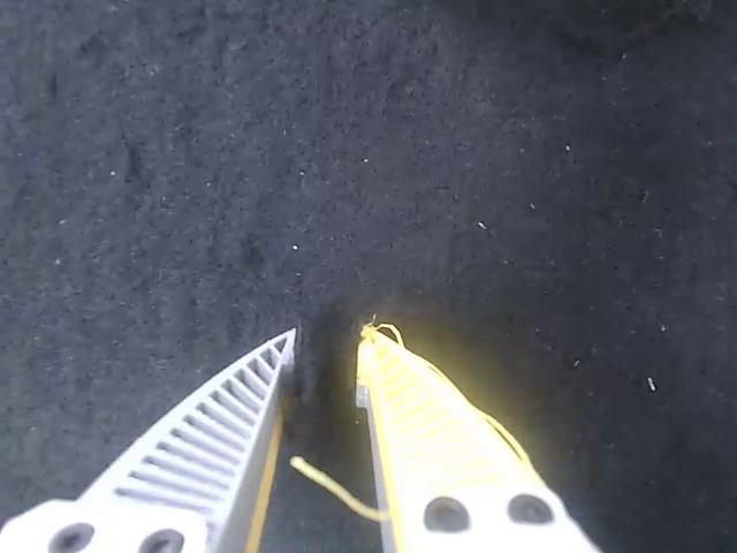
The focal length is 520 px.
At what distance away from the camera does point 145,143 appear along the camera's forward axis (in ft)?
0.457

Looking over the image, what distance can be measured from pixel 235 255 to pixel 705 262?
0.404 feet

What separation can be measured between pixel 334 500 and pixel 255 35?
0.124m

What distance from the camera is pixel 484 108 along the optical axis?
0.139m

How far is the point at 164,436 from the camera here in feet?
0.285

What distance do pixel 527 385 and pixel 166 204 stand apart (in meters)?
0.106

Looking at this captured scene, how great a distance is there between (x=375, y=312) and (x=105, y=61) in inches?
3.88

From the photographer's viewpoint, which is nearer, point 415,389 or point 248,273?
point 415,389

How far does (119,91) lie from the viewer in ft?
0.459

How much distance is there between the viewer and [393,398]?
10.6 centimetres

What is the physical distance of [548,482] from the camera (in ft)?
0.442

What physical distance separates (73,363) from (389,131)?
103mm

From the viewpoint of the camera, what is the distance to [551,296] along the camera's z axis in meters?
0.137

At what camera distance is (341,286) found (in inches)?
5.39

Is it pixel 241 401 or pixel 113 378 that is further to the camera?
pixel 113 378

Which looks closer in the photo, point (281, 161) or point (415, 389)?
point (415, 389)

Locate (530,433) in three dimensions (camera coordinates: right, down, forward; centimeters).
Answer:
(4.5, 4.2, 13.5)

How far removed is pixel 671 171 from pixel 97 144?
5.98 inches

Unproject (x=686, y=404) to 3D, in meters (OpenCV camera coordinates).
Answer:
(0.086, 0.035, 0.135)

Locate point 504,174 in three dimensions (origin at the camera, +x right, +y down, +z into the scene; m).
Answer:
(0.039, -0.025, 0.138)

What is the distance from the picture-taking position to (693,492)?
0.134 metres
